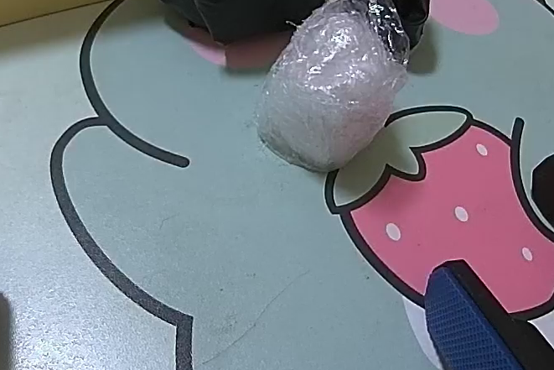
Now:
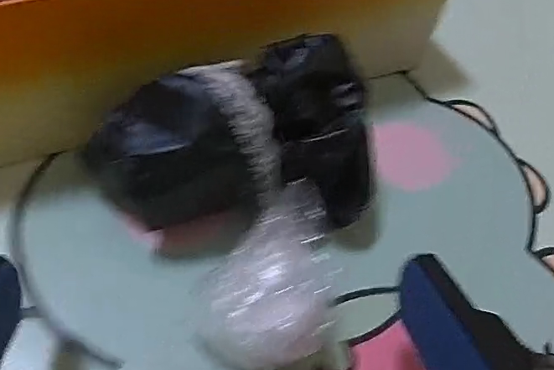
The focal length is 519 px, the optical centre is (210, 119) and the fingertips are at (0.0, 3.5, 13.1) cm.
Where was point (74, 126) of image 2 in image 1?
out of view
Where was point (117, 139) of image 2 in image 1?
out of view
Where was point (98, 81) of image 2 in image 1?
out of view
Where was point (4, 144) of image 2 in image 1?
out of view
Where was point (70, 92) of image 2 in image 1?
out of view
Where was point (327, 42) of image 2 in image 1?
out of view
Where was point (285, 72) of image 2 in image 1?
out of view
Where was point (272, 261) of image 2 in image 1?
[338, 28]
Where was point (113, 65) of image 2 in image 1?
out of view
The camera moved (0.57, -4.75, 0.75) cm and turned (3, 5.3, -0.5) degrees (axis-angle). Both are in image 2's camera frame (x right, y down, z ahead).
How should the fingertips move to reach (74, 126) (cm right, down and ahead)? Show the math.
Match in image 1: out of view, so can't triangulate
Estimated depth ~ 16.9 cm
Right of the camera = (x - centre x) * depth / focal length = (74 - 210) * 16.9 / 519 = -4.4 cm
Down from the camera = (y - centre y) * depth / focal length = (126 - 119) * 16.9 / 519 = 0.2 cm
Offset = (right, down, depth) - fingertips = (-4.4, 0.2, 16.9) - (0.0, 3.5, 13.1) = (-4.4, -3.3, 3.8) cm
Would the fingertips close on that exact spot? no
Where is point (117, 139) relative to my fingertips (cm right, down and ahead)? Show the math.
Match in image 1: out of view, so can't triangulate
Estimated depth ~ 13.9 cm
Right of the camera = (x - centre x) * depth / focal length = (117 - 210) * 13.9 / 519 = -2.5 cm
Down from the camera = (y - centre y) * depth / focal length = (139 - 119) * 13.9 / 519 = 0.5 cm
Offset = (right, down, depth) - fingertips = (-2.5, 0.5, 13.9) - (0.0, 3.5, 13.1) = (-2.5, -3.0, 0.8) cm
Would the fingertips close on that exact spot? no
